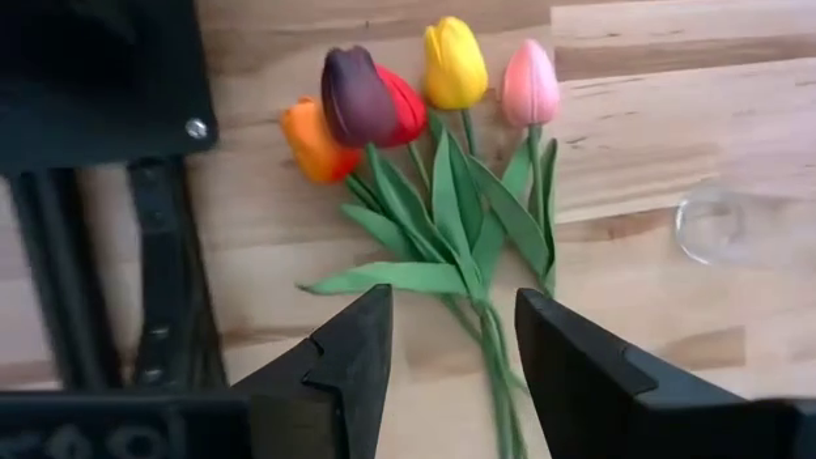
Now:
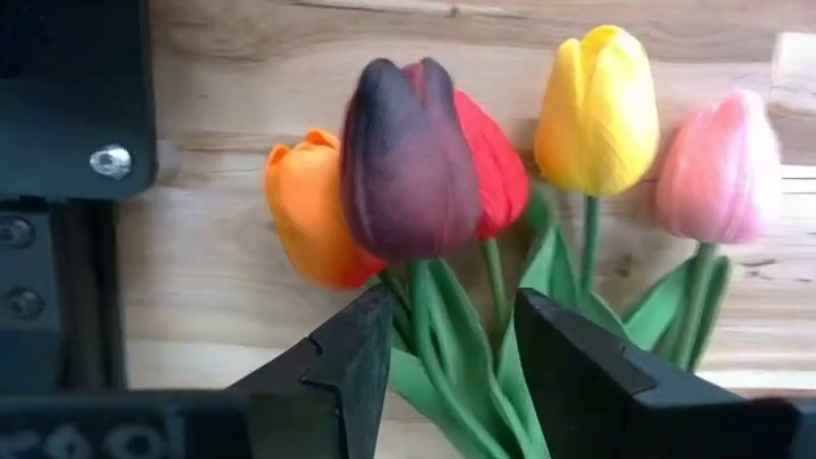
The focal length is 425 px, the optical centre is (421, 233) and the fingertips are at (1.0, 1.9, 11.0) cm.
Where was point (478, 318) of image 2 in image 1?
[416, 192]
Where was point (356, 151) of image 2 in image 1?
[331, 92]
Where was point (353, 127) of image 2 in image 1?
[327, 81]
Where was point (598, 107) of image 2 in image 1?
[448, 57]
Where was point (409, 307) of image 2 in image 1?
[373, 190]
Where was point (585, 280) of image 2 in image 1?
[471, 158]
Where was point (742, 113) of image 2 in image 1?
[528, 48]
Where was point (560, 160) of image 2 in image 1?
[438, 91]
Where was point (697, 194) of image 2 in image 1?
[516, 97]
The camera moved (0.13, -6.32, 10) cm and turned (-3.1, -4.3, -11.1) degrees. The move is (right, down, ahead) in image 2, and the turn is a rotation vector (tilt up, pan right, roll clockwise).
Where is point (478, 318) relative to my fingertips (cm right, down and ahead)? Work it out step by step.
Match in image 1: (416, 192)
Lens distortion: small
Corrected for the turn = (416, 192) rotated by (3.1, 4.3, 11.1) degrees = (458, 172)
Shift in y = 172 − 318 = -146 px
Pixels from centre = 172 − 233 = -61 px
Depth = (focal length × move down − pixels from centre × move ahead) / shift = (425 × (-6.32) − (-61) × 10) / (-146) = (-2686 − (-610)) / (-146) = -2076 / (-146) = 14.2 cm
Right of the camera = (x − centre x) × depth / focal length = (478 − 421) × 14.2 / 425 = 1.9 cm
Down from the camera = (y − centre y) × depth / focal length = (318 − 233) × 14.2 / 425 = 2.8 cm
Offset = (right, down, depth) − fingertips = (1.9, 2.8, 14.2) − (1.0, 1.9, 11.0) = (0.9, 0.9, 3.2) cm
Between the fingers? no
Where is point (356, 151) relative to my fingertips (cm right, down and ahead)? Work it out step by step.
Match in image 1: (331, 92)
Lens distortion: small
Corrected for the turn = (331, 92) rotated by (3.1, 4.3, 11.1) degrees = (393, 56)
Shift in y = 56 − 151 = -95 px
Pixels from centre = 56 − 233 = -177 px
Depth = (focal length × move down − pixels from centre × move ahead) / shift = (425 × (-6.32) − (-177) × 10) / (-95) = (-2686 − (-1770)) / (-95) = -916 / (-95) = 9.6 cm
Right of the camera = (x − centre x) × depth / focal length = (356 − 421) × 9.6 / 425 = -1.5 cm
Down from the camera = (y − centre y) × depth / focal length = (151 − 233) × 9.6 / 425 = -1.9 cm
Offset = (right, down, depth) − fingertips = (-1.5, -1.9, 9.6) − (1.0, 1.9, 11.0) = (-2.5, -3.8, -1.4) cm
Between the fingers? no
